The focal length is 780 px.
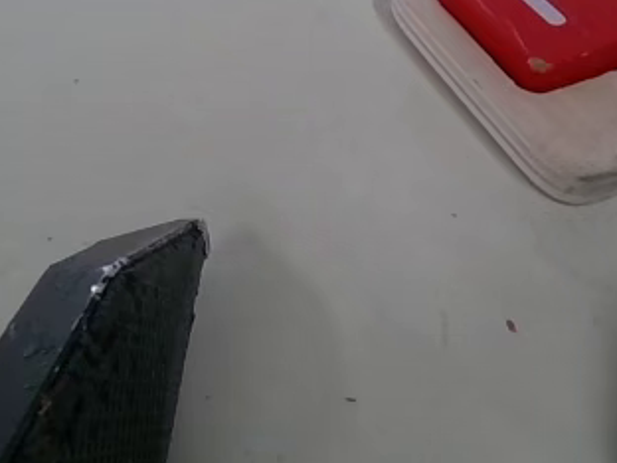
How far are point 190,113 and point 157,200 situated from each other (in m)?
0.020

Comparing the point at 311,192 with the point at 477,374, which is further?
the point at 311,192

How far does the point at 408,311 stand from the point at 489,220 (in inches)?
0.82

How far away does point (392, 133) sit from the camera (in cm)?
13.1

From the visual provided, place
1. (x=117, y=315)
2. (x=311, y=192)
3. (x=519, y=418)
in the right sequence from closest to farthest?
1. (x=117, y=315)
2. (x=519, y=418)
3. (x=311, y=192)

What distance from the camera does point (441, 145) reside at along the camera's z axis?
0.129 m

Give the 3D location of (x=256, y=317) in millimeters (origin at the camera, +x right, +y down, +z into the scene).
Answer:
(-7, 12, 109)

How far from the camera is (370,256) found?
4.53 inches

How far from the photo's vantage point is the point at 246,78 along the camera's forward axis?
5.55 inches

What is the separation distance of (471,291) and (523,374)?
0.014m

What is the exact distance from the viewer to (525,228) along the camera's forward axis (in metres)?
0.117

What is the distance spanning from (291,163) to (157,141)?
0.023 m

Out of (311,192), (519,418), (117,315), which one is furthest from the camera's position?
(311,192)

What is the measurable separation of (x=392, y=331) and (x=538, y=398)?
0.070 ft

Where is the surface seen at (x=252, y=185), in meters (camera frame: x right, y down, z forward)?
(-0.009, -0.007, 0.125)

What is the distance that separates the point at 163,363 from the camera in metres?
0.091

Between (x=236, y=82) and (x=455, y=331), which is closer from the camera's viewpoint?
(x=455, y=331)

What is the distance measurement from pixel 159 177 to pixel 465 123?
51mm

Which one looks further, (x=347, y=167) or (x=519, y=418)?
(x=347, y=167)

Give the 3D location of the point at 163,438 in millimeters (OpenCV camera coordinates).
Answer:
(-16, 23, 91)

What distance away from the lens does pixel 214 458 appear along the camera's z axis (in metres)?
0.097

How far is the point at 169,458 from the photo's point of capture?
0.097 m

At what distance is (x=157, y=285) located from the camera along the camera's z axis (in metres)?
0.090
